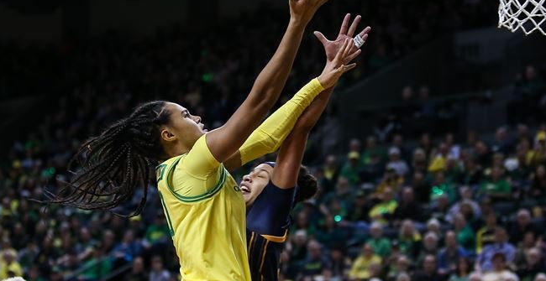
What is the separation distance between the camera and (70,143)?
24470mm

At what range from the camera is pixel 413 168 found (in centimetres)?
1772

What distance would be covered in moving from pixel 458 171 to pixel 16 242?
7.67 meters

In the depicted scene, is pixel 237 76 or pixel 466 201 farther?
pixel 237 76

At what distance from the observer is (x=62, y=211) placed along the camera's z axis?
21.3m

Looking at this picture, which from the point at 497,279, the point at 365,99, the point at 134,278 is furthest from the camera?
the point at 365,99

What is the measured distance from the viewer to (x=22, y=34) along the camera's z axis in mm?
30481

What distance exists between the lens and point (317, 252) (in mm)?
15565

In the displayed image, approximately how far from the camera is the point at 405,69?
21806mm

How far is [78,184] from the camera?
207 inches

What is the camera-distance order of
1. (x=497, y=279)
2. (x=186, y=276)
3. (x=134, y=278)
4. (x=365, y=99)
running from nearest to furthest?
(x=186, y=276) → (x=497, y=279) → (x=134, y=278) → (x=365, y=99)

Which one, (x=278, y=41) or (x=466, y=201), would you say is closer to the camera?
(x=466, y=201)

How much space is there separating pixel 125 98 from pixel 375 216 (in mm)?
9868

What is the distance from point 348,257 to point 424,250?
46.3 inches

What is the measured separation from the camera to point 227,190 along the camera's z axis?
493 centimetres

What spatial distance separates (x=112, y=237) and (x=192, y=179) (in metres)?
14.4

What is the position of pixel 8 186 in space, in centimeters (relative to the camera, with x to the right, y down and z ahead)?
(-474, 83, 2343)

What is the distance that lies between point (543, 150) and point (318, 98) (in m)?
11.5

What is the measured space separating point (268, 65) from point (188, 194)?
57 cm

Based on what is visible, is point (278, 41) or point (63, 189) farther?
point (278, 41)

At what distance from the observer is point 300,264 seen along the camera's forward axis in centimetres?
1575

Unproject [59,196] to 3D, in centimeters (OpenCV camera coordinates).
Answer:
(-87, 23, 530)

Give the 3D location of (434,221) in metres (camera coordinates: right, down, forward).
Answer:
(1.88, 0.94, 15.27)
